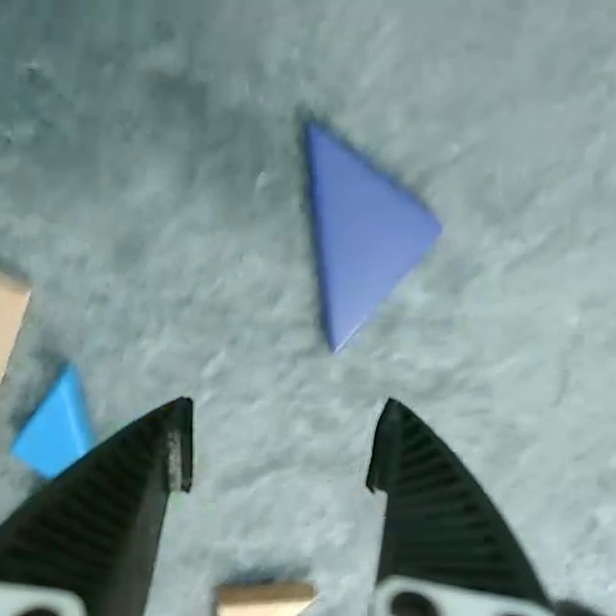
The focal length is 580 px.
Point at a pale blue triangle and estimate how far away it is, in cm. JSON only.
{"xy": [58, 435], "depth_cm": 18.0}
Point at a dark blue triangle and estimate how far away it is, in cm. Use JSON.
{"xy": [375, 230], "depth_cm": 16.2}
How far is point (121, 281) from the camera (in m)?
0.174
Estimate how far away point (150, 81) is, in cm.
15.8
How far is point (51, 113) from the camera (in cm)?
16.0
